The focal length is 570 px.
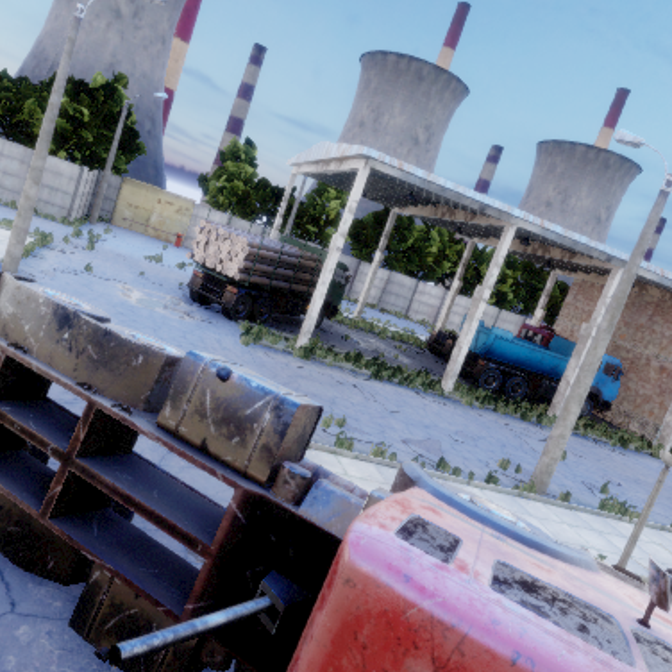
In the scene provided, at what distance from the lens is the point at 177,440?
580 cm

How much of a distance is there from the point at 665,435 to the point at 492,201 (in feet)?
53.6

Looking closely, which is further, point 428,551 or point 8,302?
point 8,302

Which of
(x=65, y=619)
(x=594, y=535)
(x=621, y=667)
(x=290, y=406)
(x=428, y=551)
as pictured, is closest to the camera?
(x=621, y=667)

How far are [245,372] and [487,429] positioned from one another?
16.9 metres

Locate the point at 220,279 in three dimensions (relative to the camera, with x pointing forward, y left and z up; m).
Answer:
(23.78, 4.92, 2.42)

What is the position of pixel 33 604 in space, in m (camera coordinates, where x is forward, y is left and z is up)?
(5.97, 3.21, -2.83)

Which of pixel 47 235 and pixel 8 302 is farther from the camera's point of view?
pixel 47 235

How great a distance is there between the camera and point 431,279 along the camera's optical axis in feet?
190

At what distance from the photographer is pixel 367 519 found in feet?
10.8

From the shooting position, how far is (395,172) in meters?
22.1

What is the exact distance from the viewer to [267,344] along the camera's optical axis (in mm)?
21642

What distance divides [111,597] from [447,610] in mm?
4370

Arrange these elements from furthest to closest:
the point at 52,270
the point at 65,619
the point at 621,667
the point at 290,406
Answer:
the point at 52,270 → the point at 65,619 → the point at 290,406 → the point at 621,667

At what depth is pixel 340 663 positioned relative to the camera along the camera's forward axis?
2824 millimetres

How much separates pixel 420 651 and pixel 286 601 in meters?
2.34

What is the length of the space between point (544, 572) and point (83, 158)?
133ft

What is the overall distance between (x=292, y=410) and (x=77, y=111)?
39.0 meters

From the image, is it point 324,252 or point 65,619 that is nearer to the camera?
point 65,619

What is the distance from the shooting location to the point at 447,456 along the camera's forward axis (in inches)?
647

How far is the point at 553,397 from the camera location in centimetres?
3017

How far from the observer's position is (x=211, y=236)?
23.6 meters

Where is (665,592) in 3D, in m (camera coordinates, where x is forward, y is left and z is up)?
(2.86, -1.56, -1.21)
